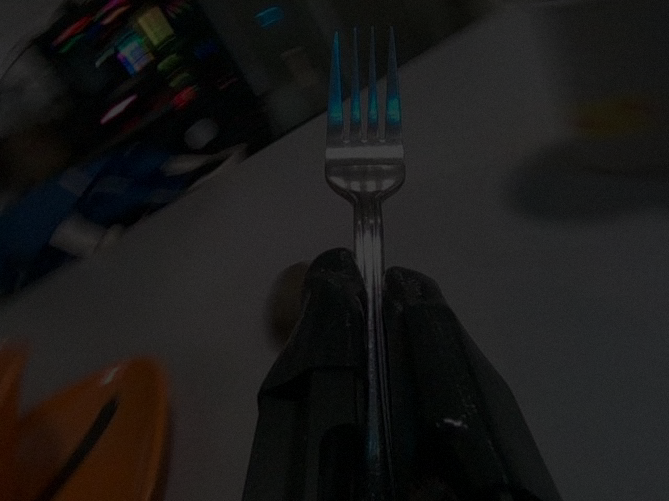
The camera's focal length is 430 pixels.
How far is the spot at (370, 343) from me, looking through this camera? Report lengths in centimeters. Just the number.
8.4

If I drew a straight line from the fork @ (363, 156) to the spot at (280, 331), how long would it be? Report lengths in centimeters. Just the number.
11.7

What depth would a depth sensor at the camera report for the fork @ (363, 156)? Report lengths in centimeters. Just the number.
13.1

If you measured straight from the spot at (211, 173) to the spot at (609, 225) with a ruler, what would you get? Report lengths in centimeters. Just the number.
69.8

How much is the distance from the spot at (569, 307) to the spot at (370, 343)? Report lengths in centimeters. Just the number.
9.3

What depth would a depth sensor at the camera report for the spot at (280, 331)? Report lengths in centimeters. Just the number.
21.7

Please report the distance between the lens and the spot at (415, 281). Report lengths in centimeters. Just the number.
8.3

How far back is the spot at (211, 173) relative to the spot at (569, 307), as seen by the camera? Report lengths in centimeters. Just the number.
61.9

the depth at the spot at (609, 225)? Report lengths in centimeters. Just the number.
16.2

